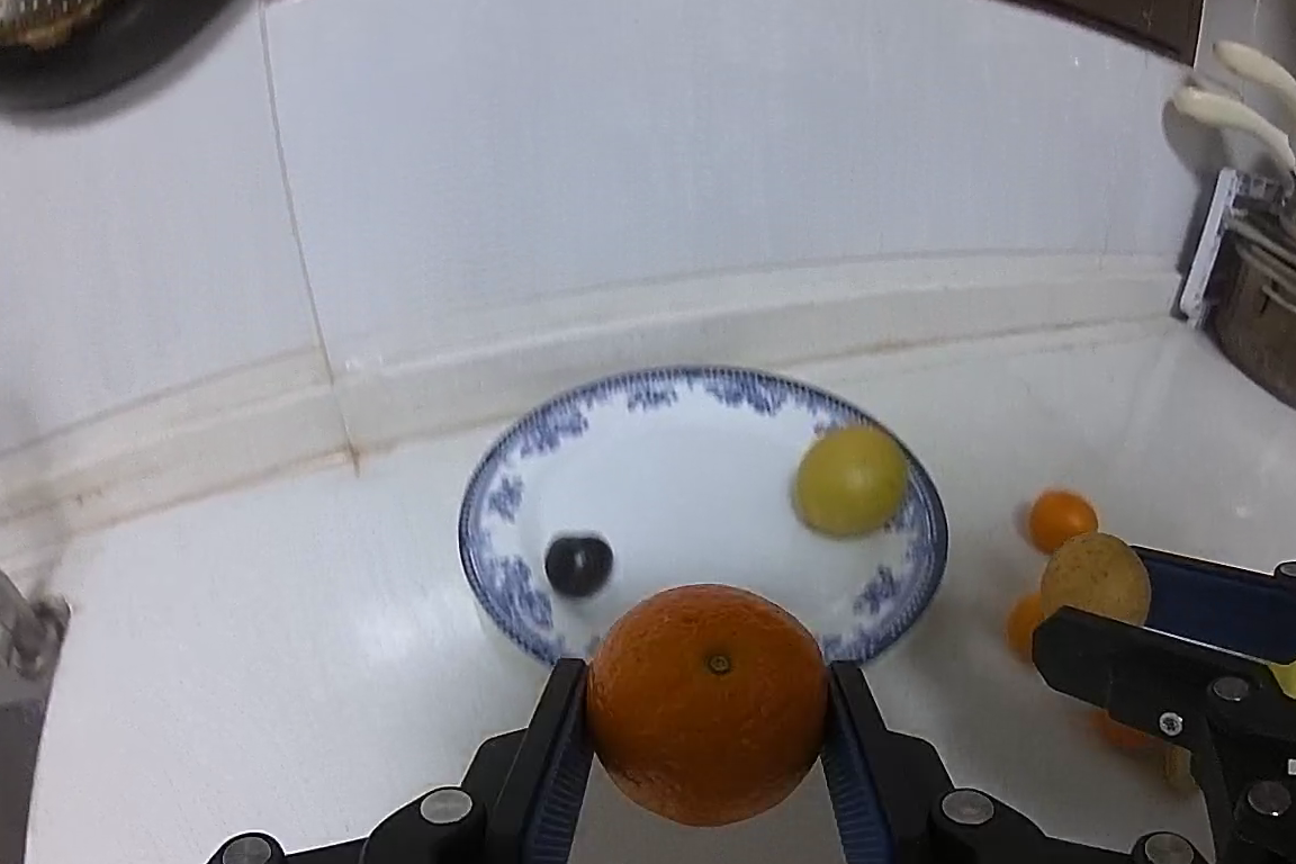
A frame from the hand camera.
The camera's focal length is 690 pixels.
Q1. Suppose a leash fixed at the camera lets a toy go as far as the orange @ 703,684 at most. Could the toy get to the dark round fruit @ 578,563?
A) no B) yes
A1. A)

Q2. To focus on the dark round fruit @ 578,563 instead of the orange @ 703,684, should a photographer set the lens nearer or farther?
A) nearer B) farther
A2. B)

